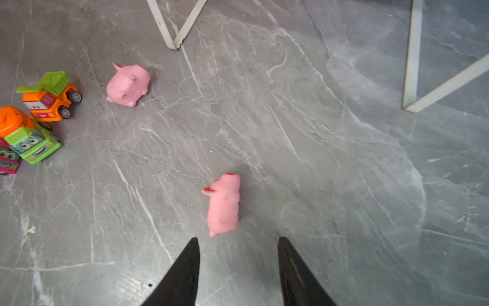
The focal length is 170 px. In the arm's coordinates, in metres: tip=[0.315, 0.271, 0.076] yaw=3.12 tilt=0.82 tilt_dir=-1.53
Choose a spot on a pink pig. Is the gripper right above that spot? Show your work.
Pink pig: at (128, 84)
Spot straight below the gripper: (241, 233)
Error right in the image: about -0.115 m
Error up in the image: about 0.136 m
Image right, in the arm's axes = (cos(yaw), sin(yaw)) = (cos(3.12), sin(3.12)) = (-1.000, 0.022)
Image up, in the arm's axes = (-sin(yaw), cos(yaw)) = (-0.022, -1.000)
Move = error right * image right + error up * image up = -0.115 * (-1.000, 0.022) + 0.136 * (-0.022, -1.000) = (0.112, -0.139) m
New position = tip + move = (0.315, 0.271) + (0.112, -0.139) = (0.427, 0.132) m
Distance to move = sqrt(0.112^2 + (-0.139)^2) = 0.179 m
Lined up (within 0.02 m)? 0.179 >= 0.02, so no
